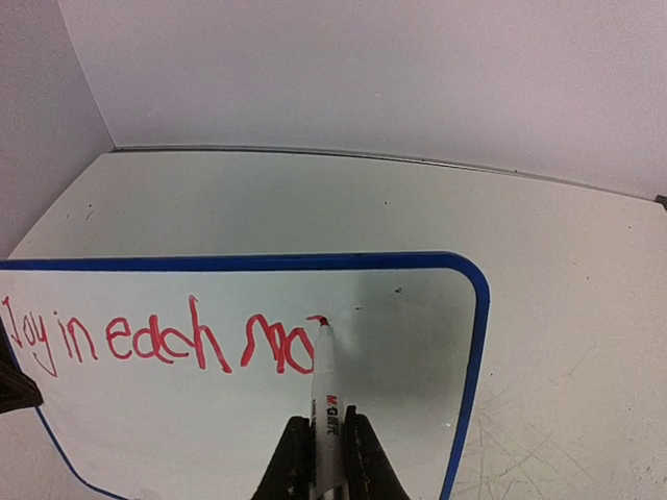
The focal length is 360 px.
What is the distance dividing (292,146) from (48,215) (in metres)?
0.501

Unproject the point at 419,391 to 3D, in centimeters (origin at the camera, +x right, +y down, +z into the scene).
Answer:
(4.2, 6.2, 14.9)

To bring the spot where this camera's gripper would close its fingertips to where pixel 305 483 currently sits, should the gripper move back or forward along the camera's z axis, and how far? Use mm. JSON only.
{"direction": "back", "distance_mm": 27}

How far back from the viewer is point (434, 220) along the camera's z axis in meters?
0.426

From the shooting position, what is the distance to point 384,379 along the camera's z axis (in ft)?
0.491

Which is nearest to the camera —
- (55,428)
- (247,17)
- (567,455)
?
(55,428)

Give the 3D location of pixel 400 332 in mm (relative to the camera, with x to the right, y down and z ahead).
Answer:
(31, 33, 143)

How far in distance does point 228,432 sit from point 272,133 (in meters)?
0.532

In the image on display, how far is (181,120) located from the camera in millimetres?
636

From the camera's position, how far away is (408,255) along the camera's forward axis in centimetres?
13.5

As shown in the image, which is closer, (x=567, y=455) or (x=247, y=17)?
(x=567, y=455)

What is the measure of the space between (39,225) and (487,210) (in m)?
0.768

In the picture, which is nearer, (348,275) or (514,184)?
(348,275)

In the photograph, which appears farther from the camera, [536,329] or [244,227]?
[244,227]

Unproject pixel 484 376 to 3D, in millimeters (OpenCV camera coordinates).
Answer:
(142, 112, 289)

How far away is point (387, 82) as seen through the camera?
1.557 ft

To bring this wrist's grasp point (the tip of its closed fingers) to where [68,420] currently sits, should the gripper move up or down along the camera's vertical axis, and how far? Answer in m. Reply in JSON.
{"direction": "down", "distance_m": 0.071}

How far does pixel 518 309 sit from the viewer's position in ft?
1.075

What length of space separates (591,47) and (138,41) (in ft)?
2.376

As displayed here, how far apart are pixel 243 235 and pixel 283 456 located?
1.289 ft

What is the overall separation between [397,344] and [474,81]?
0.434 m

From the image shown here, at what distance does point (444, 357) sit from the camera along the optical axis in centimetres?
14.3

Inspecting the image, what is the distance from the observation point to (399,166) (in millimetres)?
509

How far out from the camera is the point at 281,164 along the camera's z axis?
0.547 m

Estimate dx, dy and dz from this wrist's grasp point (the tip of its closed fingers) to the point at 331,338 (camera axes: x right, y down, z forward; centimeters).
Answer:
(0.0, -1.7, 4.6)

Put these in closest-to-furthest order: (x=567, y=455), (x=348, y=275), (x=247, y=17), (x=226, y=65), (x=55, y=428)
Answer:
(x=348, y=275) → (x=55, y=428) → (x=567, y=455) → (x=247, y=17) → (x=226, y=65)

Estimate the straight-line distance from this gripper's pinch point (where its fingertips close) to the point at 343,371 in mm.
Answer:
57
